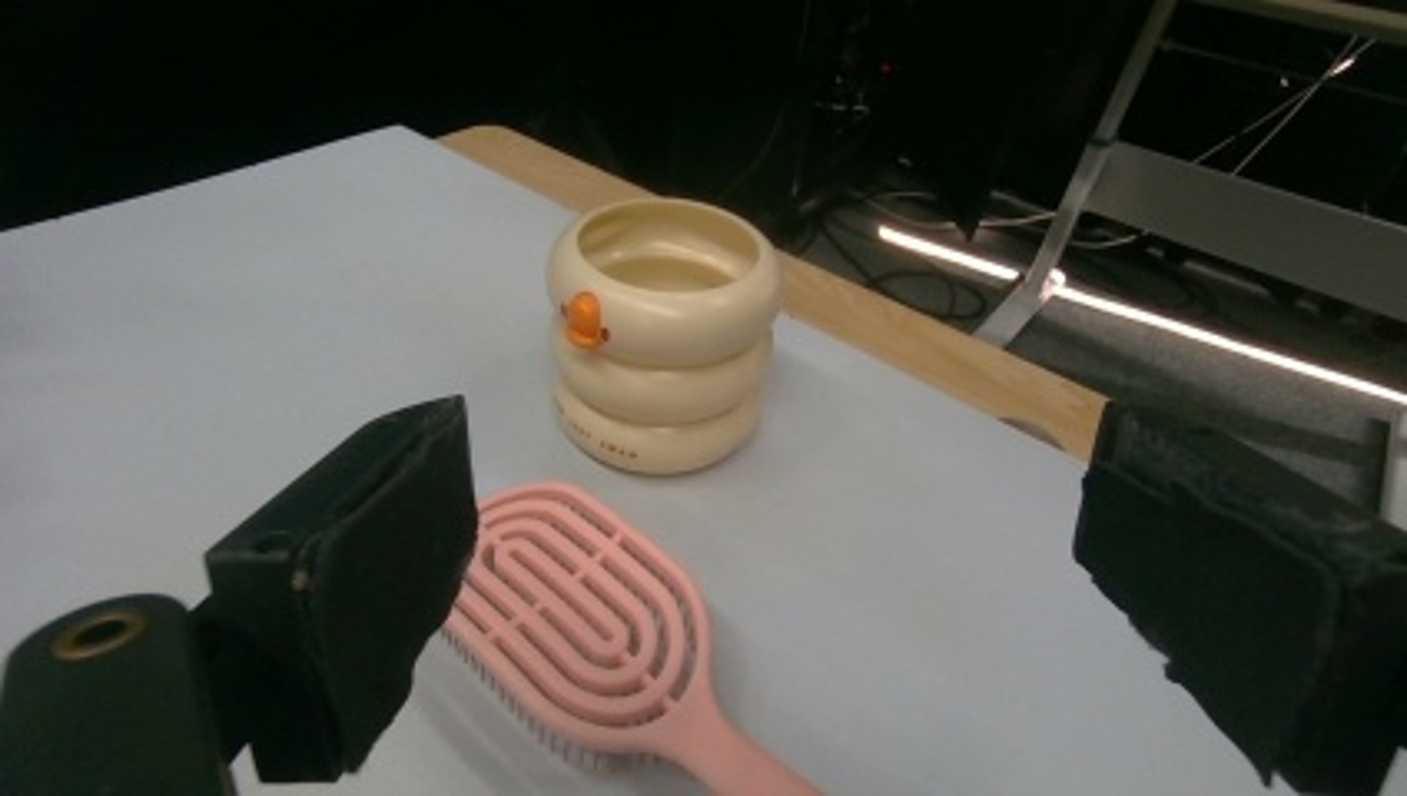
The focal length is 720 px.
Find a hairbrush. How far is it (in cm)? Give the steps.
Position in the image: (579, 618)
Endpoints: (559, 739), (700, 598)
Size in the image = √((700 - 559)² + (739 - 598)²) = 199 px
Real size ≈ 6.4 cm
Distance = focal length × real size / size in the image = 720 × 6.4 / 199 = 23.2 cm
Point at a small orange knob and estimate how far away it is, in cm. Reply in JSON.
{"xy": [589, 333], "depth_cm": 28.2}
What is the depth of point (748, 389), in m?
0.32
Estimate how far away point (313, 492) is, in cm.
6.9
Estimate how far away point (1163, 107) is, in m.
1.53
